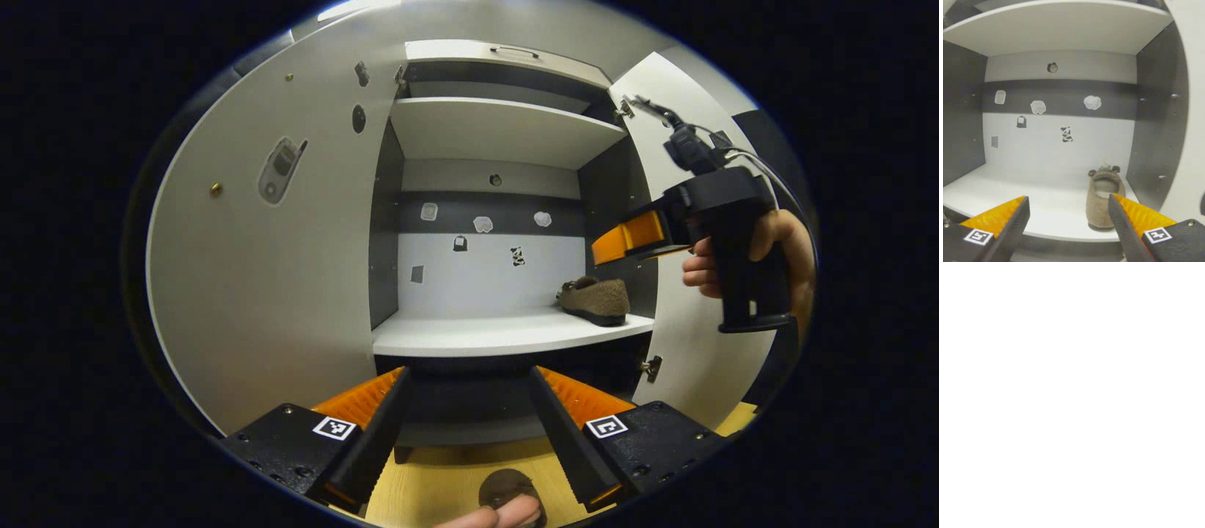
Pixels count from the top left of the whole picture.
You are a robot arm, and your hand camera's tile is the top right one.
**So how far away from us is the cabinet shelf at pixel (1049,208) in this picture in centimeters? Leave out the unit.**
29.5

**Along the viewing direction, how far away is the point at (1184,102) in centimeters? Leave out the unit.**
18.2

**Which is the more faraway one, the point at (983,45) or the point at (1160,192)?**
point at (983,45)

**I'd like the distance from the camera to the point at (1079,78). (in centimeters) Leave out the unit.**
43.2

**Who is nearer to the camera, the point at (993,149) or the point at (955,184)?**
point at (955,184)

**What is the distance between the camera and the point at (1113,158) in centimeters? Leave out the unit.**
46.3

